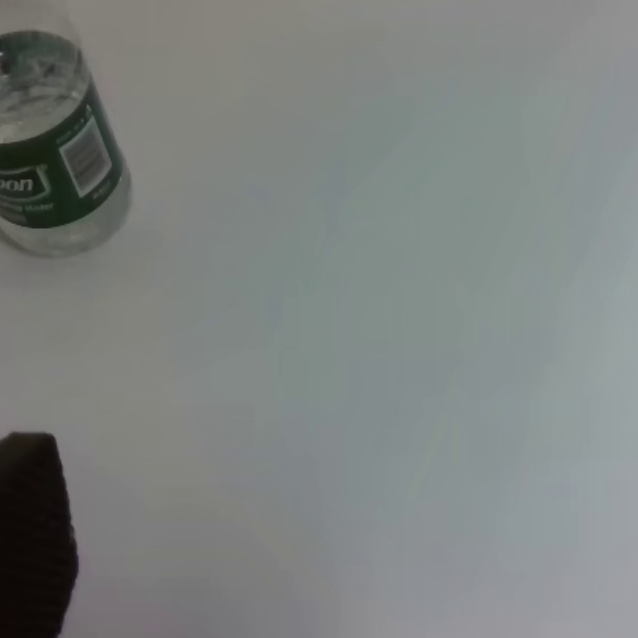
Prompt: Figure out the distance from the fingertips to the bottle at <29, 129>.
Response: 30.3 centimetres

